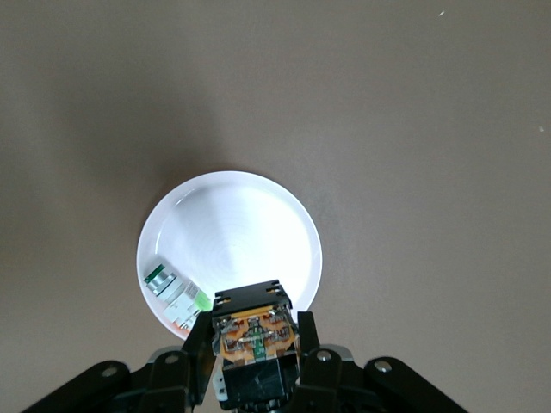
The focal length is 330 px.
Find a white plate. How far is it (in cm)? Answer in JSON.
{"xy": [228, 228], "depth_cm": 34.6}
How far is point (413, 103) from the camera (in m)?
0.35
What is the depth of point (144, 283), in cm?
32.4
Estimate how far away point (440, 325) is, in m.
0.38
